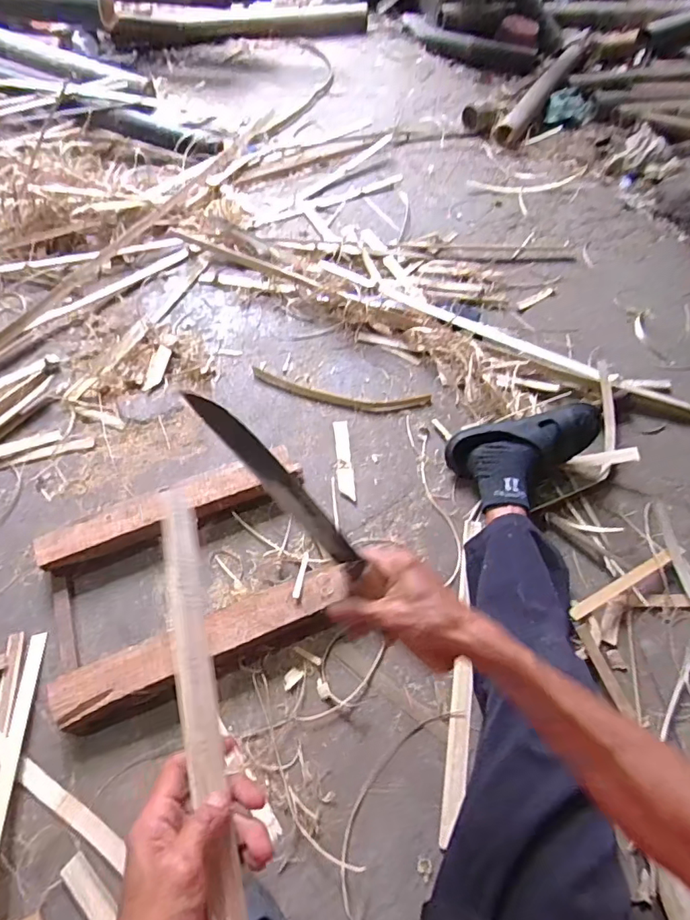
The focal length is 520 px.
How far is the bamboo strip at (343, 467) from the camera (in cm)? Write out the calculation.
Opposite edges: (340, 421), (347, 499)
Actual span ≈ 13.3 cm
Apparent span = sqrt((347 - 340)^2 + (499 - 421)^2) = 78 px
Distance from the camera = focal length * actual span / apparent span = 520 * 13.3 / 78 = 88.7 cm
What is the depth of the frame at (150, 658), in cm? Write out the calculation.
Opposite edges: (47, 693), (340, 575)
Actual span ≈ 44.5 cm
Apparent span = sqrt((340 - 47)^2 + (693 - 575)^2) = 316 px
Distance from the camera = focal length * actual span / apparent span = 520 * 44.5 / 316 = 73.2 cm
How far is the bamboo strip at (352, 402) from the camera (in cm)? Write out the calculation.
Opposite edges: (253, 376), (431, 405)
Actual span ≈ 33.2 cm
Apparent span = sqrt((431 - 253)^2 + (405 - 376)^2) = 180 px
Distance from the camera = focal length * actual span / apparent span = 520 * 33.2 / 180 = 95.9 cm
